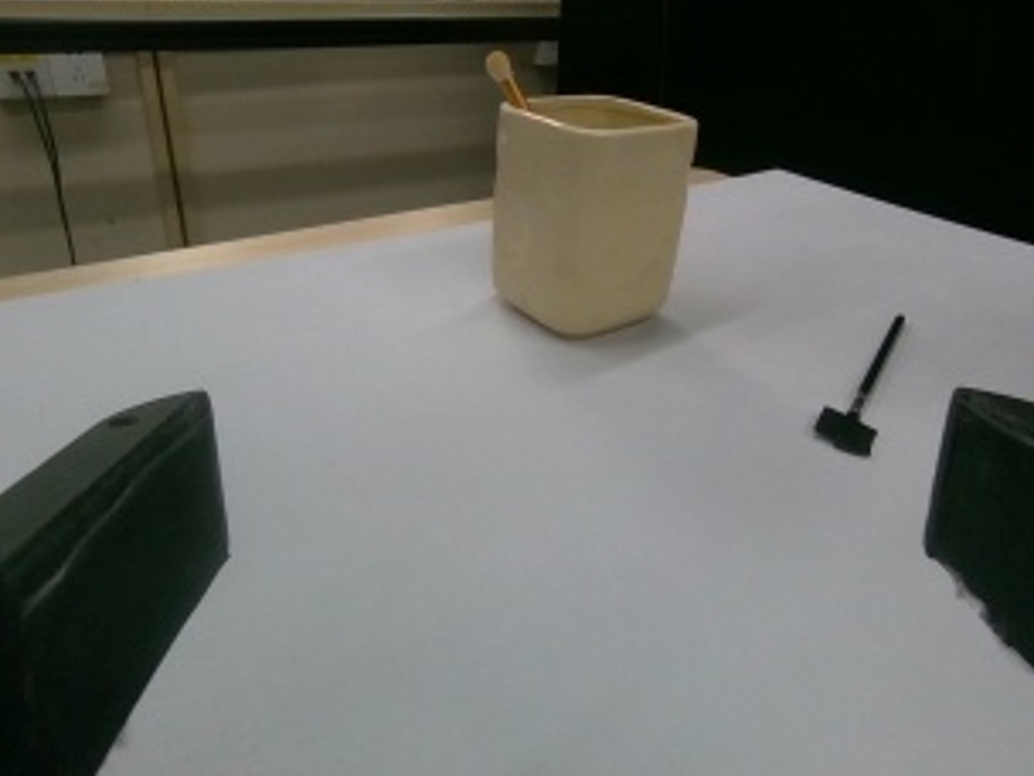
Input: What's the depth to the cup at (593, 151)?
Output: 340 mm
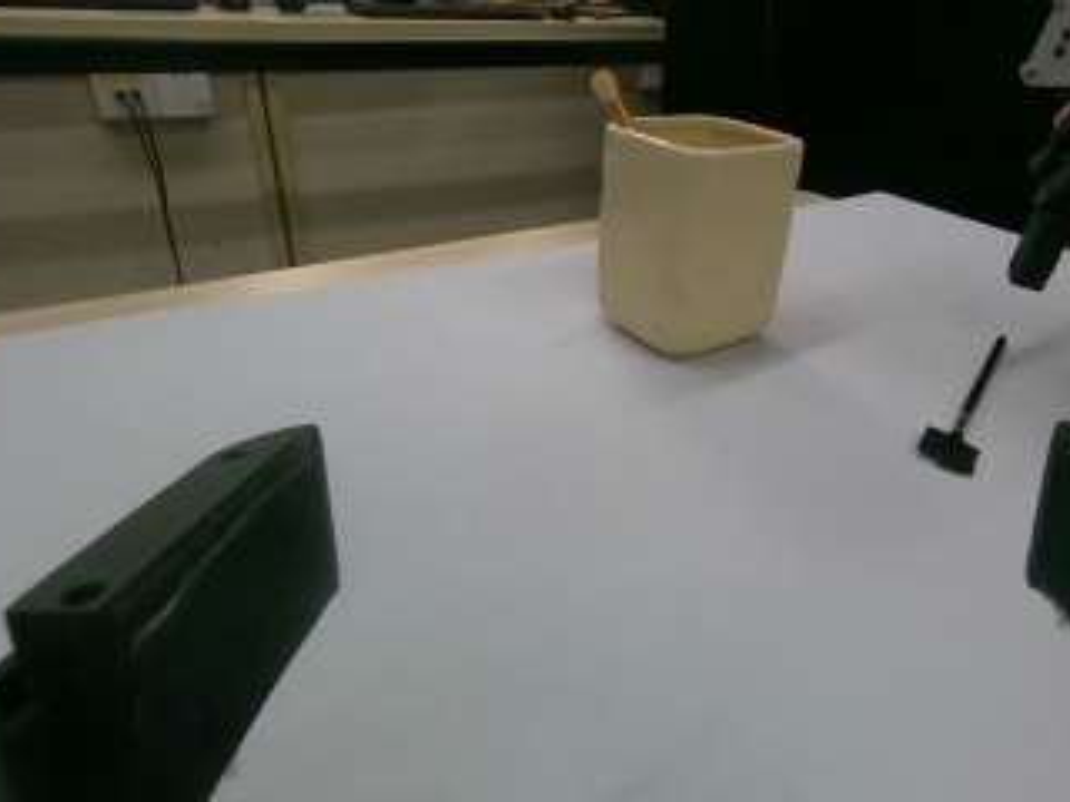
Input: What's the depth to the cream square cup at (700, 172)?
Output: 334 mm
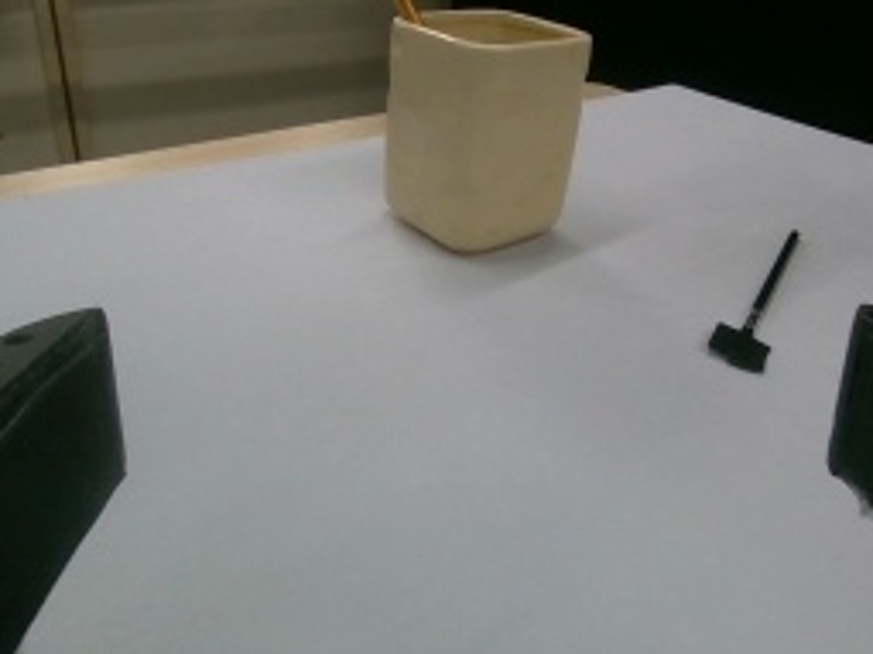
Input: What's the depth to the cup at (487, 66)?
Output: 341 mm
